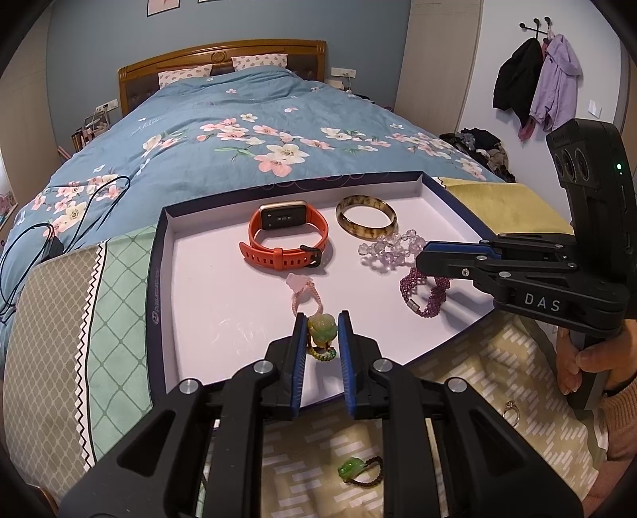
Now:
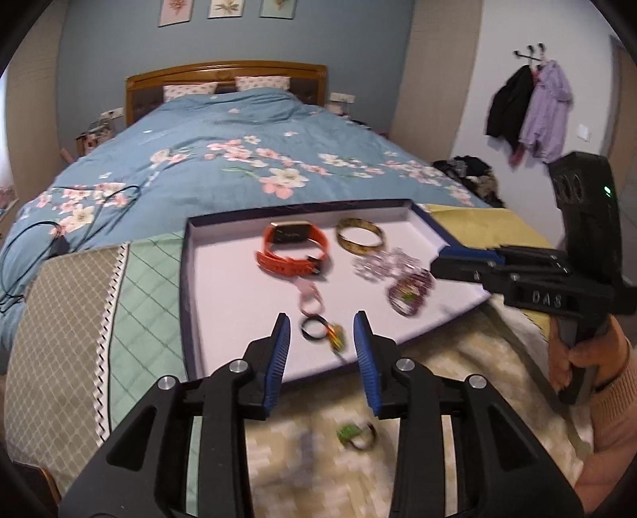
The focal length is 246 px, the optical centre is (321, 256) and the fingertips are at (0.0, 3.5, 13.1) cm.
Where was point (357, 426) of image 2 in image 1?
[361, 459]
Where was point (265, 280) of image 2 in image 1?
[252, 276]
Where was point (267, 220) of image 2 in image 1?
[255, 203]
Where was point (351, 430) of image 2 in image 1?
[355, 466]
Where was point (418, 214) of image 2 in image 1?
[431, 189]
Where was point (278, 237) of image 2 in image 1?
[269, 222]
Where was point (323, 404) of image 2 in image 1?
[321, 434]
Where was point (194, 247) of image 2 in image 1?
[173, 241]
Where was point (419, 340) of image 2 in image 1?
[442, 348]
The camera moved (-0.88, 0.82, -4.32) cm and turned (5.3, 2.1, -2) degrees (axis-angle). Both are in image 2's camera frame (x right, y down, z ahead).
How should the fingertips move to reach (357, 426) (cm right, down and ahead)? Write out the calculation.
Same point in image 1: (361, 459)
Lens distortion: too large to triangulate
Depth: about 12.6 cm
Right of the camera: about 2.3 cm
Down from the camera: about 10.6 cm
From the fingertips = (right, down, depth) - fingertips = (2.3, 10.6, 12.6) - (0.0, 3.5, 13.1) = (2.3, 7.1, -0.5) cm
Between the fingers? no
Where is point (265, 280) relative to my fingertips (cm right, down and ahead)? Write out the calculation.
Same point in image 1: (252, 276)
Lens distortion: small
Without the rotation = (252, 276) rotated by (-5.3, -2.1, 2) degrees = (240, 297)
Parallax in x = 240 - 265 = -25 px
Pixels from centre = 240 - 321 = -81 px
Depth = (focal length * move right - pixels from centre * move ahead) / parallax = (246 * (-0.88) - (-81) * (-4.32)) / (-25) = (-216.48 - 349.92) / (-25) = -566.4 / (-25) = 22.7 cm
Right of the camera: about -5.3 cm
Down from the camera: about 2.2 cm
From the fingertips = (right, down, depth) - fingertips = (-5.3, 2.2, 22.7) - (0.0, 3.5, 13.1) = (-5.3, -1.3, 9.6) cm
Between the fingers? no
